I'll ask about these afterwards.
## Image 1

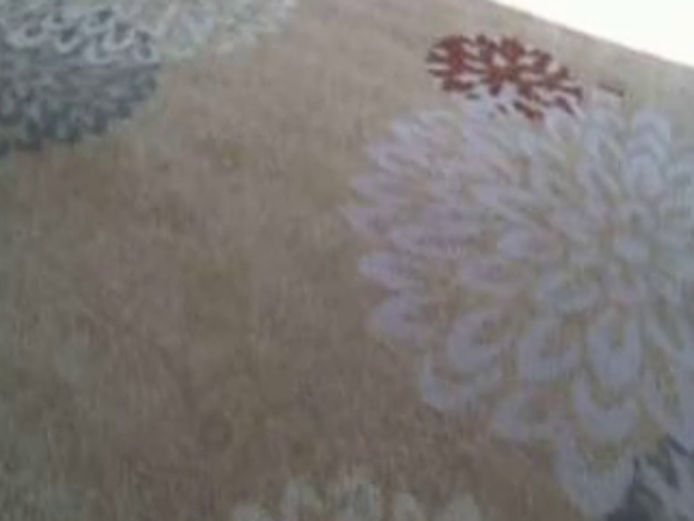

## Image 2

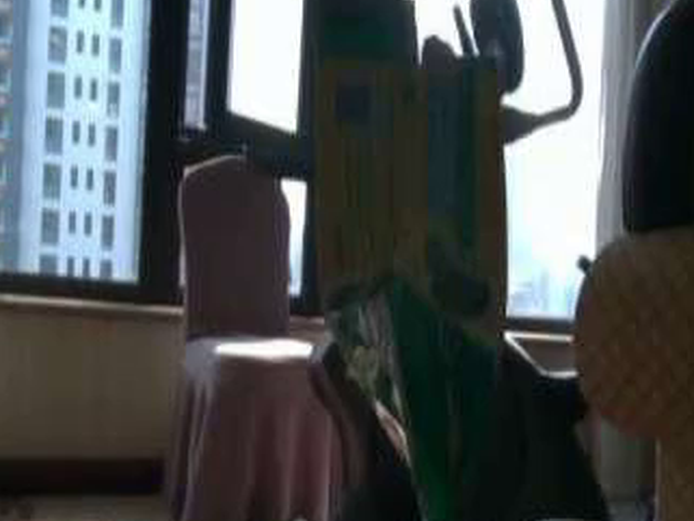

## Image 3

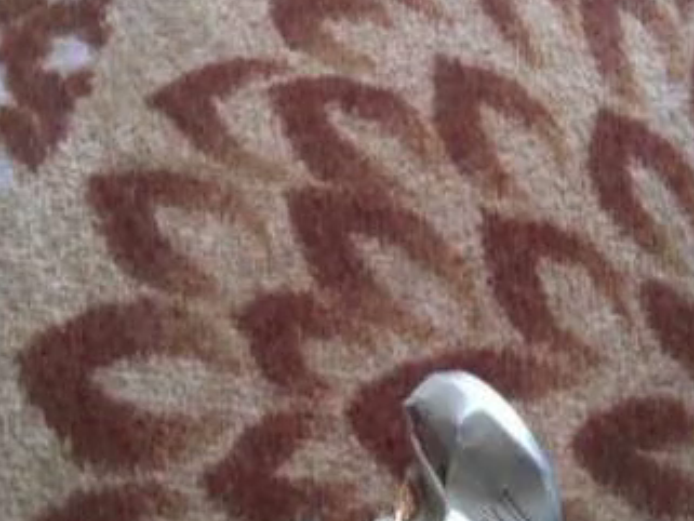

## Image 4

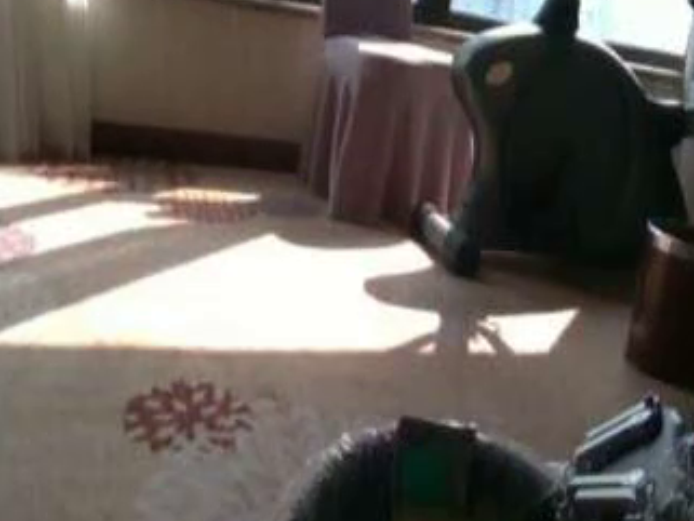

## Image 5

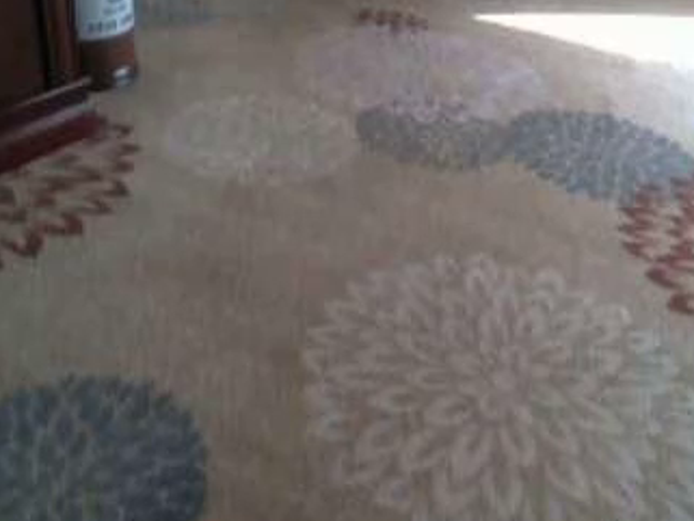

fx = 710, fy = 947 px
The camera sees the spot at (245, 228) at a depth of 97.2 cm.
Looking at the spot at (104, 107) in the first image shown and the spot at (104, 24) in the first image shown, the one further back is the spot at (104, 24) in the first image shown.
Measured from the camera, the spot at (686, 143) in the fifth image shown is 132.0 cm away.
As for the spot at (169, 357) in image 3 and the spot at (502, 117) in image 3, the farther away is the spot at (502, 117) in image 3.
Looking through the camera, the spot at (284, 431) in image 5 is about 67.2 cm away.
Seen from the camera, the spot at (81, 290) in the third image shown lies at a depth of 27.4 cm.
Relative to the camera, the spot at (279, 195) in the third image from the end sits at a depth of 29.4 cm.
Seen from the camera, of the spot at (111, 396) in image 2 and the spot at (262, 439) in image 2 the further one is the spot at (111, 396) in image 2.
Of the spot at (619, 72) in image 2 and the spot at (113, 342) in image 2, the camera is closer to the spot at (113, 342) in image 2.
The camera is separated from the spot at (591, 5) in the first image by 118.5 cm.
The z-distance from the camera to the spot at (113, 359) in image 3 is 26.1 cm.
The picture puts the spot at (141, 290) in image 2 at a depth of 255.1 cm.
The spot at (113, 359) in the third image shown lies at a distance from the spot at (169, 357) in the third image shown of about 2.0 cm.
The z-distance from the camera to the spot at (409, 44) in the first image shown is 98.2 cm.
